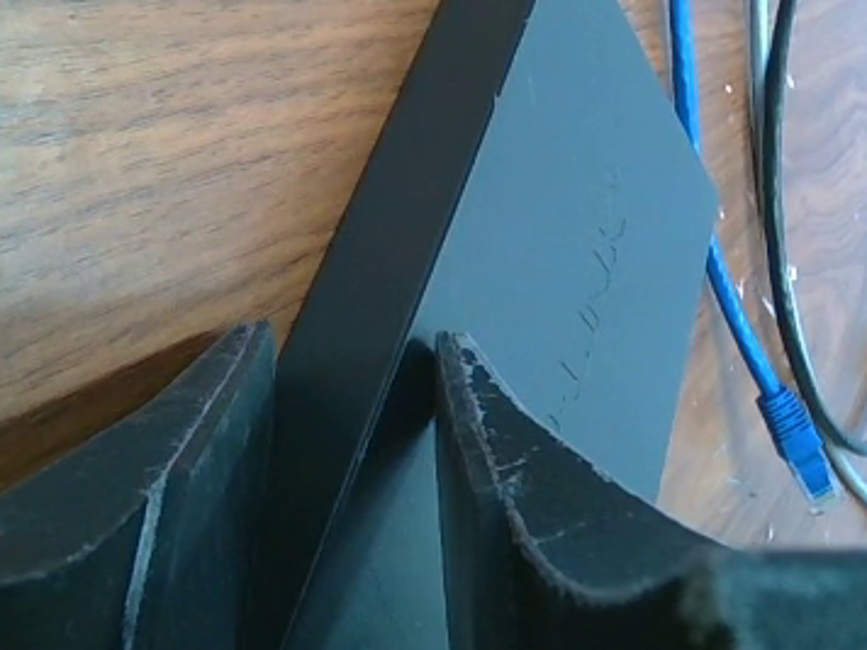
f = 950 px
Prompt: sideways move needed to align with the plug at pixel <785, 415>?
Response: Right: 13.6 centimetres

Prompt: Tell me the distance from the camera to the plug at pixel <785, 415>.
Response: 31.4 centimetres

